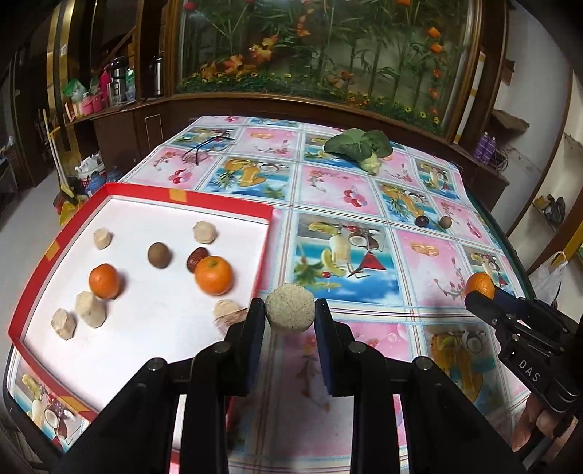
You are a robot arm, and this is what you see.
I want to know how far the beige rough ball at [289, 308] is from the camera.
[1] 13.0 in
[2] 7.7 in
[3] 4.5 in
[3]
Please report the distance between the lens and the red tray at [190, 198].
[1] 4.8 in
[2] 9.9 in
[2]
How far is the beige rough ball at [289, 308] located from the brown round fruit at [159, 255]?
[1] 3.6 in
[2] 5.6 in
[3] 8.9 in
[2]
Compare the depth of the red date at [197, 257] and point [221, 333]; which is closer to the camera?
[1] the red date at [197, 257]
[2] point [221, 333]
[2]
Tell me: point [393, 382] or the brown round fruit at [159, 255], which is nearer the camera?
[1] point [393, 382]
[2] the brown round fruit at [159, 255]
[1]
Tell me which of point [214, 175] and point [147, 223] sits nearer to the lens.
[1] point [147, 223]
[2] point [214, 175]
[1]
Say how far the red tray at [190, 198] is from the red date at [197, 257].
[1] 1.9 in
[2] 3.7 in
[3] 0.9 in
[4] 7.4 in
[2]
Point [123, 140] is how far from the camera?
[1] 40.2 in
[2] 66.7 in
[1]
